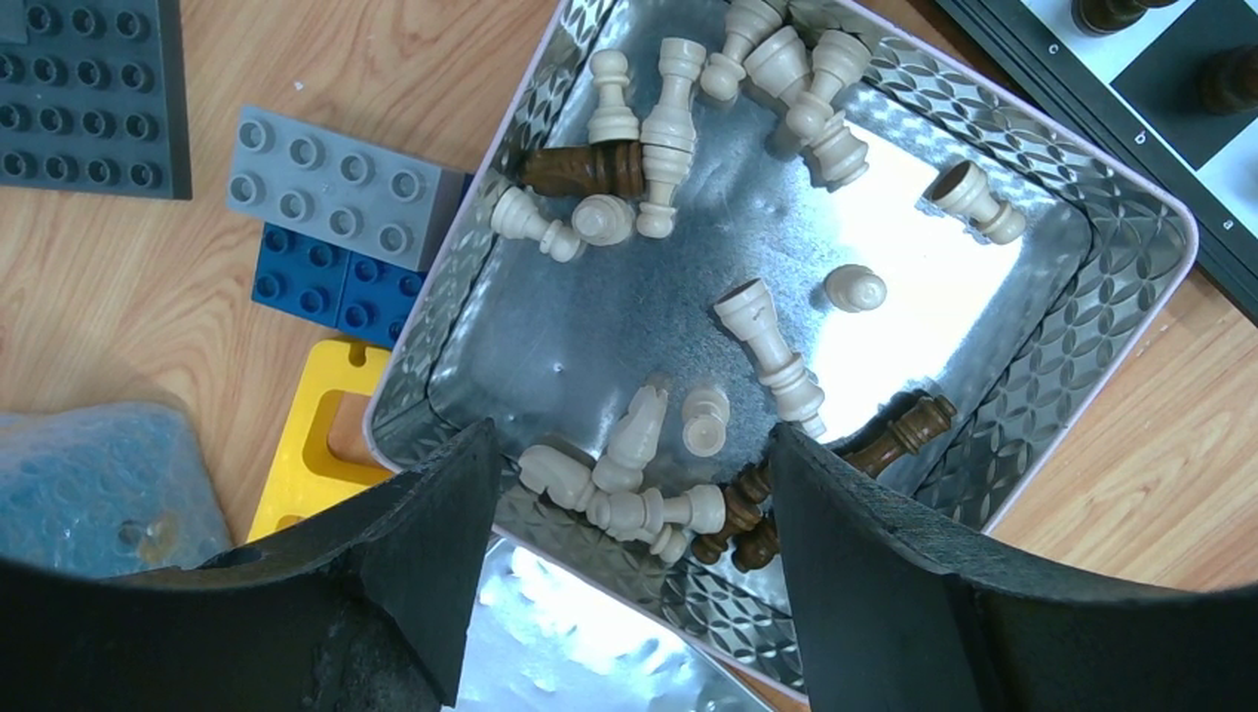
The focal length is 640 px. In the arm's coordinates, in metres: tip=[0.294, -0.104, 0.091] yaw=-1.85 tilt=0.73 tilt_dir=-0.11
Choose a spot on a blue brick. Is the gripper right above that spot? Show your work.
Blue brick: at (303, 266)
Where the gripper would land: (668, 374)
Gap right in the picture ≈ -0.122 m
Gap up in the picture ≈ 0.036 m
Picture right, in the arm's axes = (cos(yaw), sin(yaw)) = (cos(-1.85), sin(-1.85)) = (-0.276, -0.961)
Picture up, in the arm's axes = (-sin(yaw), cos(yaw)) = (0.961, -0.276)
Move = gap right · picture right + gap up · picture up = -0.122 · (-0.276, -0.961) + 0.036 · (0.961, -0.276) = (0.068, 0.107) m
New position = tip + move = (0.294, -0.104) + (0.068, 0.107) = (0.362, 0.003) m
Distance to move = √(0.068² + 0.107²) = 0.127 m
Lined up (within 0.02 m)? 0.127 ≥ 0.02, so no
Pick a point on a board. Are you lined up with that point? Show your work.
Board: at (1111, 82)
Where the gripper would land: (668, 374)
Gap right in the picture ≈ 0.124 m
Gap up in the picture ≈ 0.091 m
Picture right, in the arm's axes = (cos(yaw), sin(yaw)) = (cos(-1.85), sin(-1.85)) = (-0.276, -0.961)
Picture up, in the arm's axes = (-sin(yaw), cos(yaw)) = (0.961, -0.276)
Move = gap right · picture right + gap up · picture up = 0.124 · (-0.276, -0.961) + 0.091 · (0.961, -0.276) = (0.053, -0.144) m
New position = tip + move = (0.294, -0.104) + (0.053, -0.144) = (0.347, -0.248) m
Distance to move = √(0.053² + (-0.144)²) = 0.153 m
Lined up (within 0.02 m)? 0.153 ≥ 0.02, so no
